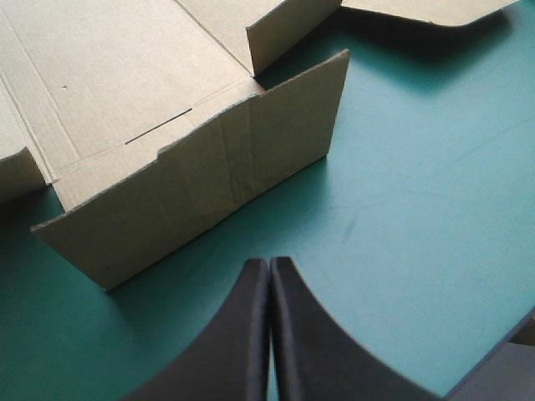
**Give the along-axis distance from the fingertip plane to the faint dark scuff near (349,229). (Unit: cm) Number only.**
14.8

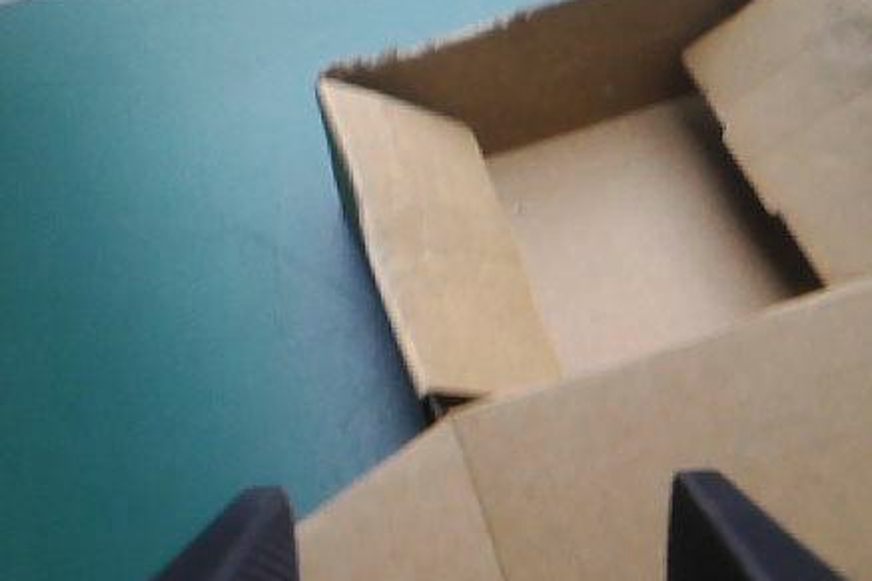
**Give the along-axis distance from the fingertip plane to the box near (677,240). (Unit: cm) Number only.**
41.6

